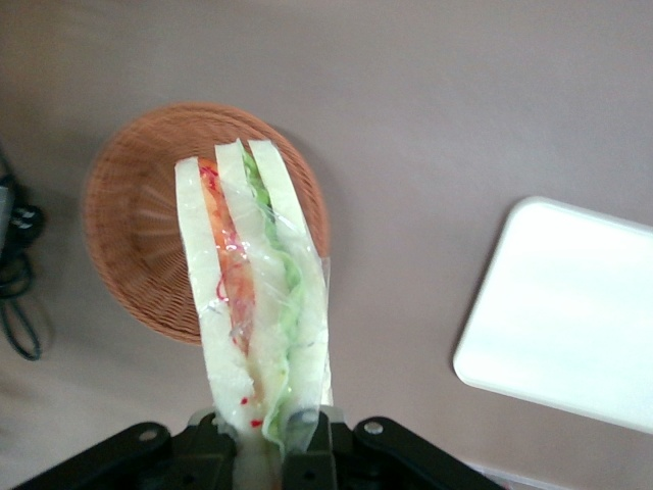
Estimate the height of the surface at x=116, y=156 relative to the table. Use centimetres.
5.0
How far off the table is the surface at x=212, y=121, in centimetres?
4.8
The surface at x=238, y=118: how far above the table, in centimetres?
5.3
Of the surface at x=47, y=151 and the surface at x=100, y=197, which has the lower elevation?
surface at x=47, y=151
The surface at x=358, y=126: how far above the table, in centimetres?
0.0
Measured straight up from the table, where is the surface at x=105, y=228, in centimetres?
4.3
